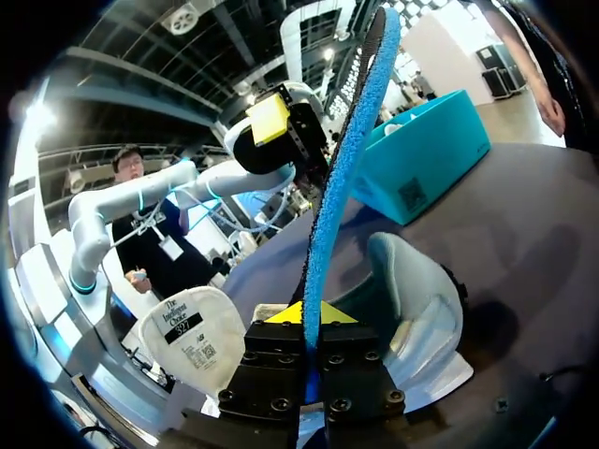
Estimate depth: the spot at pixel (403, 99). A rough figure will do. 498 cm
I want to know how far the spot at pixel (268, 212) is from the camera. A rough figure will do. 272 cm
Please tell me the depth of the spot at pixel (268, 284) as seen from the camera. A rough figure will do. 48 cm
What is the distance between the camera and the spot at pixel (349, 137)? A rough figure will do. 6 cm
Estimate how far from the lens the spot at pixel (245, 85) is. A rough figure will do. 479 cm
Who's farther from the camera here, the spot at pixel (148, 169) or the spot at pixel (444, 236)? The spot at pixel (148, 169)
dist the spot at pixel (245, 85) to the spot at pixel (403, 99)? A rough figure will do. 518 cm
